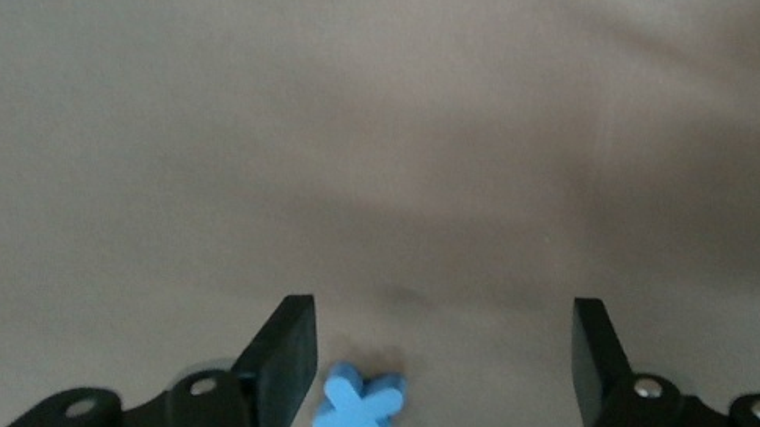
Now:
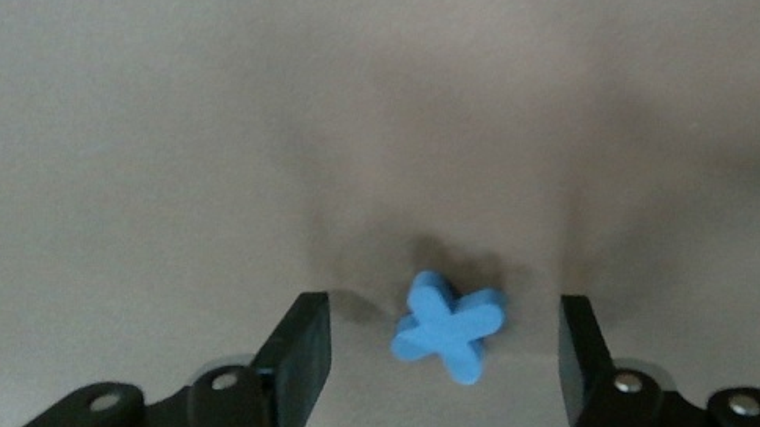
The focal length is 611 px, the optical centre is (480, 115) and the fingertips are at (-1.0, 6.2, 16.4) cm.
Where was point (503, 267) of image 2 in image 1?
[403, 356]
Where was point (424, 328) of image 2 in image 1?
[339, 411]
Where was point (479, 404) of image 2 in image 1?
out of view
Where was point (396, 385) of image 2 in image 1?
out of view
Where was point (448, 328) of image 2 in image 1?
[359, 409]
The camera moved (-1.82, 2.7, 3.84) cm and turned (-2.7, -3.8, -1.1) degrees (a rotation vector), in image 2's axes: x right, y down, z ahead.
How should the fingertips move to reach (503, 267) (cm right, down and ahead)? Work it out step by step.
Same point in image 1: (403, 356)
Lens distortion: small
Corrected for the turn = (403, 356) rotated by (2.7, 3.8, 1.1) degrees = (441, 321)
Parallax in x = 441 - 503 = -62 px
Pixels from centre = 441 - 480 = -39 px
Depth = (focal length * move right - pixels from centre * move ahead) / parallax = (611 * (-1.82) - (-39) * 3.84) / (-62) = (-1112.02 - (-149.76)) / (-62) = -962.26 / (-62) = 15.5 cm
Right of the camera = (x - centre x) * depth / focal length = (503 - 480) * 15.5 / 611 = 0.6 cm
Down from the camera = (y - centre y) * depth / focal length = (267 - 115) * 15.5 / 611 = 3.9 cm
From the fingertips = (right, down, depth) - fingertips = (0.6, 3.9, 15.5) - (-1.0, 6.2, 16.4) = (1.6, -2.3, -0.9) cm
Is that point where the fingertips would close? no
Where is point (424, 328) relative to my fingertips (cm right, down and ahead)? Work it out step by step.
Same point in image 1: (339, 411)
Lens distortion: small
Corrected for the turn = (339, 411) rotated by (2.7, 3.8, 1.1) degrees = (378, 370)
Parallax in x = 378 - 424 = -46 px
Pixels from centre = 378 - 480 = -102 px
Depth = (focal length * move right - pixels from centre * move ahead) / parallax = (611 * (-1.82) - (-102) * 3.84) / (-46) = (-1112.02 - (-391.68)) / (-46) = -720.34 / (-46) = 15.7 cm
Right of the camera = (x - centre x) * depth / focal length = (424 - 480) * 15.7 / 611 = -1.4 cm
Down from the camera = (y - centre y) * depth / focal length = (328 - 115) * 15.7 / 611 = 5.5 cm
From the fingertips = (right, down, depth) - fingertips = (-1.4, 5.5, 15.7) - (-1.0, 6.2, 16.4) = (-0.4, -0.7, -0.7) cm
Is that point where the fingertips would close? yes
